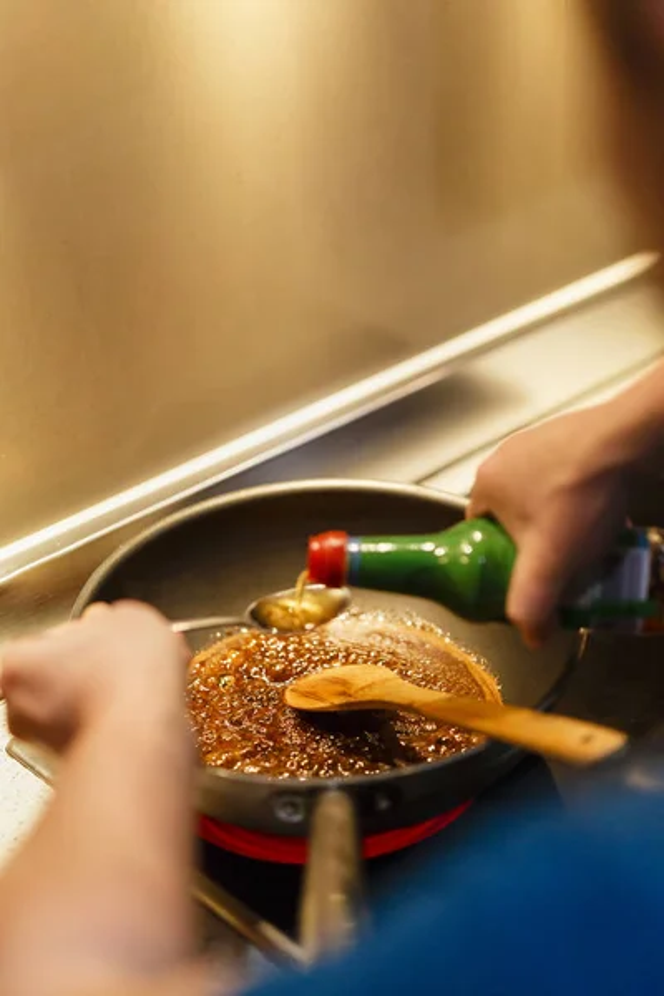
> Is the width of the black frying pan located at (273,561) above 40 cm?
Nope.
> The red heating element and the black frying pan located at (273,561): which is further from the camera?
black frying pan
> what depth is the wooden spatula at
In cm, please. Number only.
100.3
